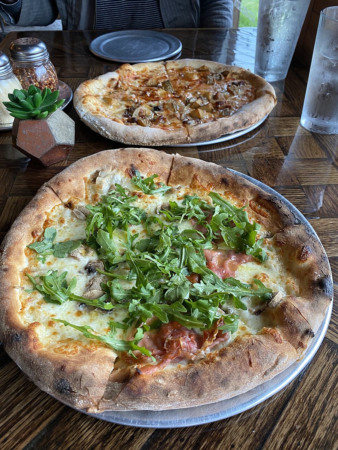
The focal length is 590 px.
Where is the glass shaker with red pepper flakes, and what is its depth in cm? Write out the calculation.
Position in the image: (33, 63)
Opposite edges: (16, 39), (51, 90)
Apparent size = √((51 - 16)² + (90 - 39)²) = 62 px
Actual size ≈ 9.1 cm
Distance = focal length · actual size / apparent size = 590 · 9.1 / 62 = 86.6 cm
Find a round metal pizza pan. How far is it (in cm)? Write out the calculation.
Position in the image: (236, 400)
Opposite edges: (175, 427), (317, 238)
Apparent size = √((317 - 175)² + (427 - 238)²) = 236 px
Actual size ≈ 21.7 cm
Distance = focal length · actual size / apparent size = 590 · 21.7 / 236 = 54.2 cm
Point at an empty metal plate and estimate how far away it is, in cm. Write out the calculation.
Position in the image: (136, 46)
Opposite edges: (89, 47), (181, 46)
Apparent size = √((181 - 89)² + (47 - 46)²) = 92 px
Actual size ≈ 17.4 cm
Distance = focal length · actual size / apparent size = 590 · 17.4 / 92 = 111.6 cm
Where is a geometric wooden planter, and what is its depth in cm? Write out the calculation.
Position in the image: (45, 137)
Opposite edges: (12, 139), (74, 135)
Apparent size = √((74 - 12)² + (139 - 135)²) = 62 px
Actual size ≈ 8.2 cm
Distance = focal length · actual size / apparent size = 590 · 8.2 / 62 = 78.0 cm
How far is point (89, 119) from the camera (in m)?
0.833
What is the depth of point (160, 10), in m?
1.365
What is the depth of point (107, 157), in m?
0.741
